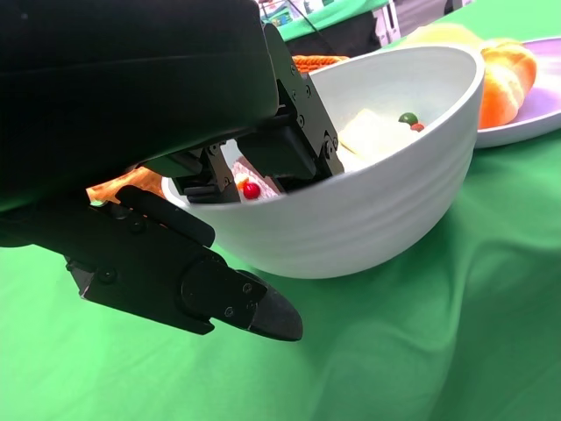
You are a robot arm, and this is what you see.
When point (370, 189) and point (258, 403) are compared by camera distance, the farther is point (258, 403).
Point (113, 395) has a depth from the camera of 23.0 centimeters.
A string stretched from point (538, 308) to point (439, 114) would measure 13.7 centimeters.
